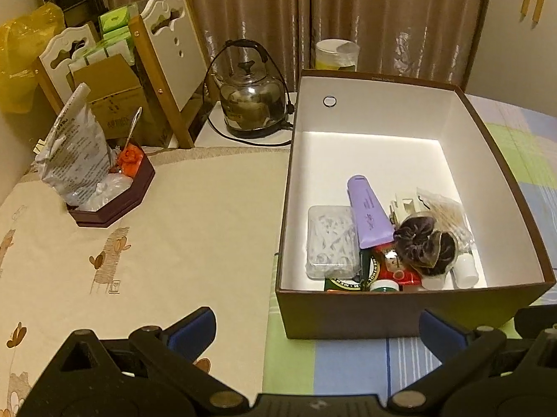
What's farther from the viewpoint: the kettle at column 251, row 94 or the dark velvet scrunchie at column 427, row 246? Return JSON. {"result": "kettle"}
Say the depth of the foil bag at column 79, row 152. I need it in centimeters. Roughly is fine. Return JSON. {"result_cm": 70}
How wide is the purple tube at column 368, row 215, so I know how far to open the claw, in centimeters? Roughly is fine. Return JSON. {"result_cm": 4}
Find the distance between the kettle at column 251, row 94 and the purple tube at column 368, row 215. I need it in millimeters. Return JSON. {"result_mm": 747}
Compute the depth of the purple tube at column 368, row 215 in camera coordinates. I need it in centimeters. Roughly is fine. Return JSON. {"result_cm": 37}
